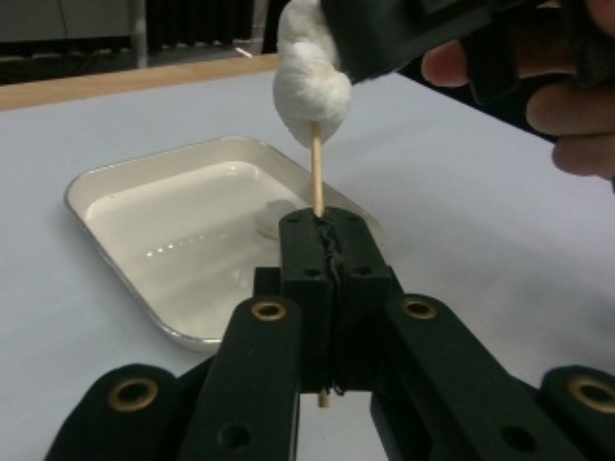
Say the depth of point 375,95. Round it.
20in
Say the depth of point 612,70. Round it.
6in
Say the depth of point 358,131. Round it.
16in
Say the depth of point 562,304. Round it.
11in
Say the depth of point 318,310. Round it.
3in
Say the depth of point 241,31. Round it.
93in
